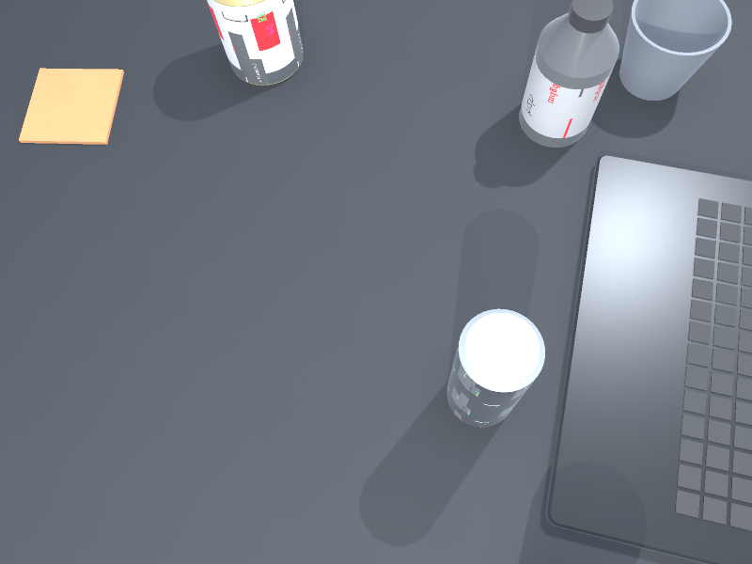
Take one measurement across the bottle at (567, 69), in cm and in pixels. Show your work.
Actual span ≈ 6.0 cm
Opposite edges: (533, 61), (606, 80)
Span in the image = √((606 − 533)² + (80 − 61)²) = 75 px
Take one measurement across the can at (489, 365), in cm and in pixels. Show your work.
Actual span ≈ 5.0 cm
Opposite edges: (459, 342), (524, 392)
Span in the image = √((524 − 459)² + (392 − 342)²) = 82 px
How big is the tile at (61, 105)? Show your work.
Actual span ≈ 8.6 cm
Opposite edges: (29, 105), (115, 107)
Span in the image = √((115 − 29)² + (107 − 105)²) = 86 px
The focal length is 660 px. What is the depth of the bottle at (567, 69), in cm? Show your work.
Distance = focal length × actual span ÷ span in the image = 660 × 6.0 ÷ 75 = 52.8 cm
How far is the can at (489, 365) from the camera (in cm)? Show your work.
Distance = focal length × actual span ÷ span in the image = 660 × 5.0 ÷ 82 = 40.2 cm
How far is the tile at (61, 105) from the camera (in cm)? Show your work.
Distance = focal length × actual span ÷ span in the image = 660 × 8.6 ÷ 86 = 66.0 cm
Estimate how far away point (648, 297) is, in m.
0.540
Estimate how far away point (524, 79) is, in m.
0.640
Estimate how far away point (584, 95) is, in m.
0.540
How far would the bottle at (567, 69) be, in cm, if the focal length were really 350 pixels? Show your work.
Distance = focal length × actual span ÷ span in the image = 350 × 6.0 ÷ 75 = 28.0 cm
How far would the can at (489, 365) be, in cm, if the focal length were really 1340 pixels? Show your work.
Distance = focal length × actual span ÷ span in the image = 1340 × 5.0 ÷ 82 = 81.7 cm
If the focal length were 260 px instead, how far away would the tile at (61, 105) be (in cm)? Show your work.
Distance = focal length × actual span ÷ span in the image = 260 × 8.6 ÷ 86 = 26.0 cm
